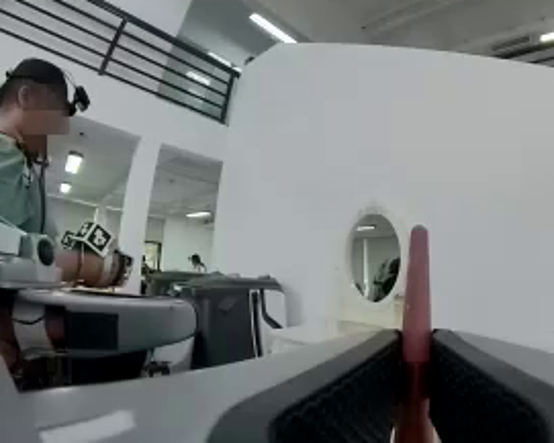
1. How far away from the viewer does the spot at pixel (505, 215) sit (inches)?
Maybe 49.9 inches.
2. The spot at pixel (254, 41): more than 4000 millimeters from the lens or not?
Yes
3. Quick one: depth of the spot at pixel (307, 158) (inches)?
Looks like 103.6 inches.
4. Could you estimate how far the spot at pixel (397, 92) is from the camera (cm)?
Somewhere near 195.6 centimeters.
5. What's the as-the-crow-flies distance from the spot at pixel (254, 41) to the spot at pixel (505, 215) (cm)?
499.2 centimeters or so.
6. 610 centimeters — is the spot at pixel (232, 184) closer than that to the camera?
Yes
